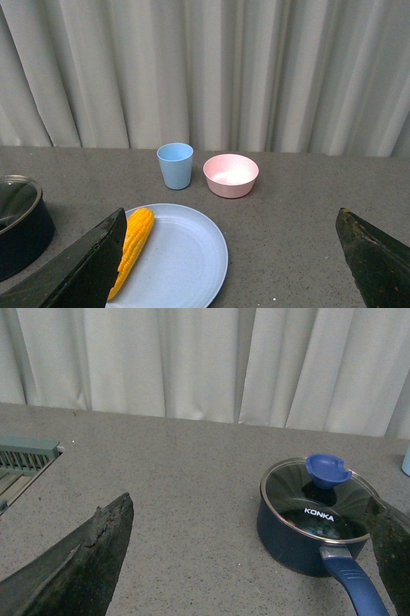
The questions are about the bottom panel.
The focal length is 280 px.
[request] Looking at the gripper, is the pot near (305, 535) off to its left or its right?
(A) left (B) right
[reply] B
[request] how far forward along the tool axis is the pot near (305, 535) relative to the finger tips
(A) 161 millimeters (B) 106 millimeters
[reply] A
